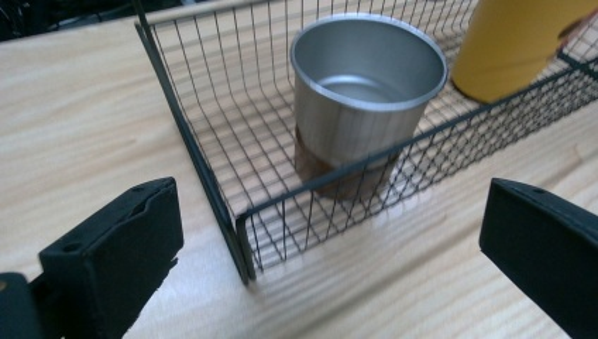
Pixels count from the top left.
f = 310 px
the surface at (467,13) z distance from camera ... 35 cm
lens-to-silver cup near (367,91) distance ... 20 cm
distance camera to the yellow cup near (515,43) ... 21 cm
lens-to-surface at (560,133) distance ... 24 cm
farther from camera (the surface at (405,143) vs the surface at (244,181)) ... The surface at (244,181)
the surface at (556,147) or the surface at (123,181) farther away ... The surface at (556,147)
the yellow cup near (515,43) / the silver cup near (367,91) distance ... 11 cm
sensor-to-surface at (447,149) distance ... 23 cm
